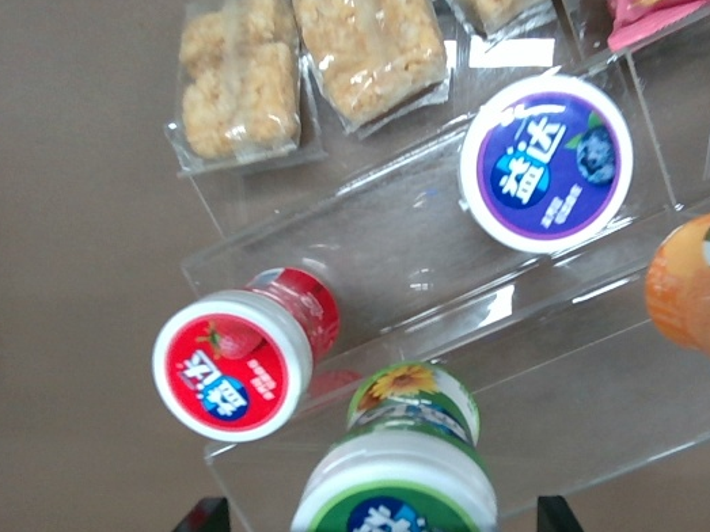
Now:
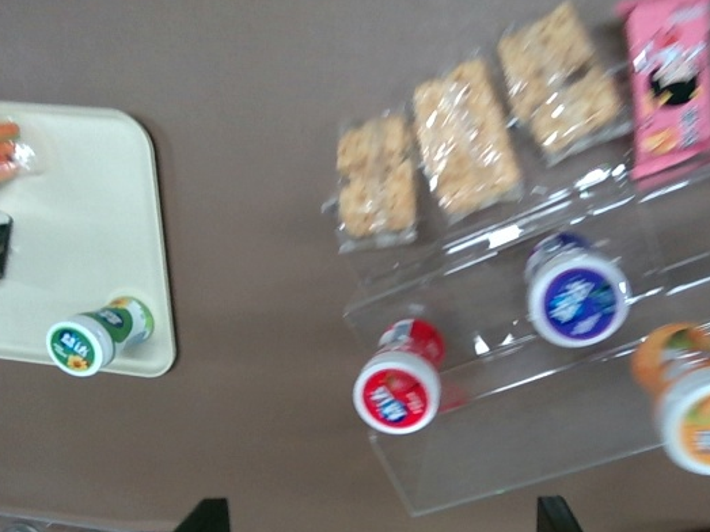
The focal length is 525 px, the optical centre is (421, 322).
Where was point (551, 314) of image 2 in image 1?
[499, 188]
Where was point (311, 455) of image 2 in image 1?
[178, 508]
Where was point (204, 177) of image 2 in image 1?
[0, 97]
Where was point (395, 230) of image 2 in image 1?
[263, 139]
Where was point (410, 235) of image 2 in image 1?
[287, 147]
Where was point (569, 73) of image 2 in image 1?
out of view
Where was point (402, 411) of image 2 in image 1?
[242, 398]
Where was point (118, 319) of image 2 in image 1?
out of view
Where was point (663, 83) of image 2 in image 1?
out of view
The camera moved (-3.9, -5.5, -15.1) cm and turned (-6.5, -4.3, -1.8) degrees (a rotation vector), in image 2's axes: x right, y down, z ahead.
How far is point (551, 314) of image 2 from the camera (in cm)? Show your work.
Same point in image 1: (499, 188)
Lens distortion: small
Corrected for the turn = (499, 188) rotated by (6.5, 4.3, 1.8) degrees = (549, 123)
Parallax in y = 123 - 314 = -191 px
Pixels from centre = 123 - 322 = -199 px
Depth = (focal length * move down - pixels from centre * move ahead) / parallax = (525 * (-5.5) - (-199) * (-15.1)) / (-191) = (-2887.5 - 3004.9) / (-191) = -5892.4 / (-191) = 30.9 cm
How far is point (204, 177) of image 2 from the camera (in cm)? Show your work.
Same point in image 1: (0, 97)
Lens distortion: small
Corrected for the turn = (0, 97) rotated by (6.5, 4.3, 1.8) degrees = (48, 25)
Parallax in x = 48 - 204 = -156 px
Pixels from centre = 48 - 421 = -373 px
Depth = (focal length * move right - pixels from centre * move ahead) / parallax = (525 * (-3.9) - (-373) * (-15.1)) / (-156) = (-2047.5 - 5632.3) / (-156) = -7679.8 / (-156) = 49.2 cm
